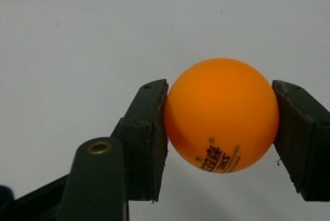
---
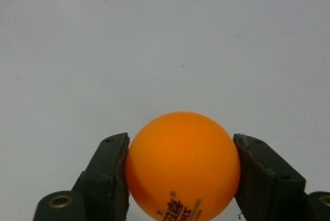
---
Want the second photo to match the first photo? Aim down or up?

Down

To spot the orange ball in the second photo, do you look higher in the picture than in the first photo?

No

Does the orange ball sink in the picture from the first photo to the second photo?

Yes

